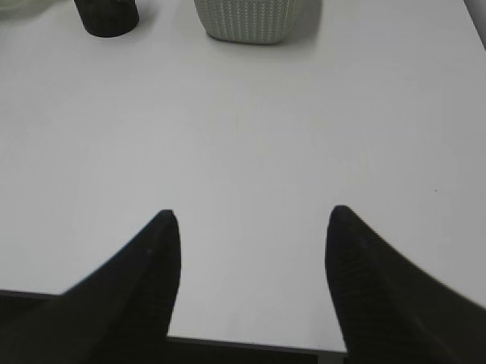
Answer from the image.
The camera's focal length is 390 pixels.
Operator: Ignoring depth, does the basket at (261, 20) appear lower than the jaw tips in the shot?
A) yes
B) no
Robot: B) no
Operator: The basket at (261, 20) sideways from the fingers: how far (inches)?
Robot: 0.6 in to the right
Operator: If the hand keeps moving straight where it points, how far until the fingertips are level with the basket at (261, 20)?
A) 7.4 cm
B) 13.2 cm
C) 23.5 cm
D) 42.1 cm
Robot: D) 42.1 cm
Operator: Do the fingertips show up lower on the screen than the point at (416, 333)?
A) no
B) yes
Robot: A) no
